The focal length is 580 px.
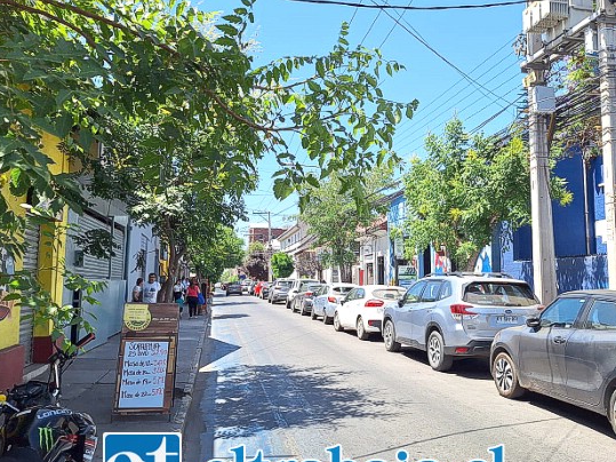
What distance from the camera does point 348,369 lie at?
35.8ft

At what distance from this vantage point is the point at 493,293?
33.1 ft

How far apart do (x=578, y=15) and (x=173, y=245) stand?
1108 centimetres

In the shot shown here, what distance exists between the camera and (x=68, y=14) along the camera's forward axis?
20.8ft

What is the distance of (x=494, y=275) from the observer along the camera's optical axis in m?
10.8

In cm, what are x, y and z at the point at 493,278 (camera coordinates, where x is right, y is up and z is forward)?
(331, -85, 1025)

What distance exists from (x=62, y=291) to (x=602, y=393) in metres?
9.31

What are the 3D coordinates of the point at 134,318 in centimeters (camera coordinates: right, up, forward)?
(-211, -106, 703)

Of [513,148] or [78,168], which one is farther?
[513,148]

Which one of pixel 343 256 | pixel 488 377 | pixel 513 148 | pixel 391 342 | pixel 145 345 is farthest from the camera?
pixel 343 256

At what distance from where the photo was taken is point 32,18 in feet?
19.1

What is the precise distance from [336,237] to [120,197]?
2311cm

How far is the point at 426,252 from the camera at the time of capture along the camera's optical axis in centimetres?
2739

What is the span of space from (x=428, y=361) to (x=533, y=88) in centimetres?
685

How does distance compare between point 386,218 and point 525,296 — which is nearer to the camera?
point 525,296

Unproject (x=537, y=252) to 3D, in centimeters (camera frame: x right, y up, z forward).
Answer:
(513, -47, 1275)

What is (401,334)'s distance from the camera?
12419mm

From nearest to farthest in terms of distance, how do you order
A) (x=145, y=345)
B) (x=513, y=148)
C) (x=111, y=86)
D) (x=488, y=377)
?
(x=111, y=86), (x=145, y=345), (x=488, y=377), (x=513, y=148)

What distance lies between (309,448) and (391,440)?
89 centimetres

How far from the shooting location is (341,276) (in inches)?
1351

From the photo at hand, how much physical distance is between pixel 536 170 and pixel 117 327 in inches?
466

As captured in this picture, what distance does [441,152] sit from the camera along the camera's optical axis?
17.3m

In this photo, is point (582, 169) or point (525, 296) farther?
point (582, 169)
